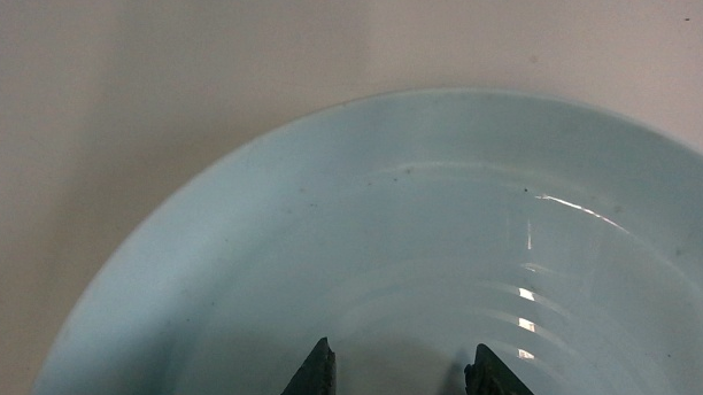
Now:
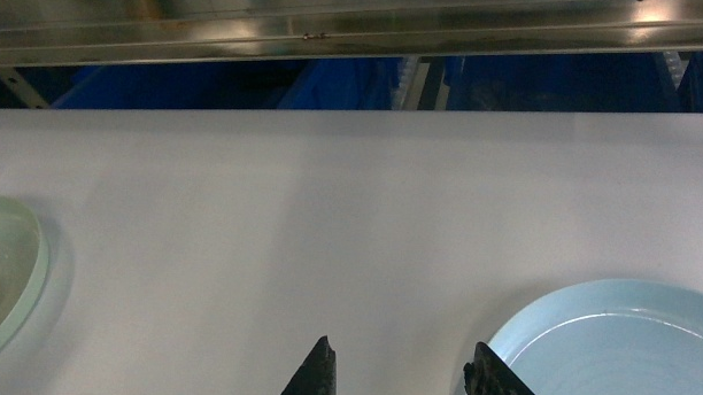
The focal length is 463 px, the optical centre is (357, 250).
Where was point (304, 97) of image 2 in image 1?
out of view
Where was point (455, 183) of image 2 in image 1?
out of view
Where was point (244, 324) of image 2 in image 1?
out of view
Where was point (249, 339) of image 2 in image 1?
out of view
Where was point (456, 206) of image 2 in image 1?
out of view
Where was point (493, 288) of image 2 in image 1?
[167, 125]
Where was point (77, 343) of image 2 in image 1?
out of view
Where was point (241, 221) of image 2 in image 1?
out of view
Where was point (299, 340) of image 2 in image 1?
out of view
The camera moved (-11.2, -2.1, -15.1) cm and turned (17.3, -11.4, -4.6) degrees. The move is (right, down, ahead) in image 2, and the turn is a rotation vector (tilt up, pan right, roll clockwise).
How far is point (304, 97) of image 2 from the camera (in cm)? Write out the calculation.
Same point in image 1: out of view, so can't triangulate
Depth by eye ≈ 59.0 cm
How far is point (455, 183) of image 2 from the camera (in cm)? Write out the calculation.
Same point in image 1: out of view, so can't triangulate
Depth by eye ≈ 34.9 cm
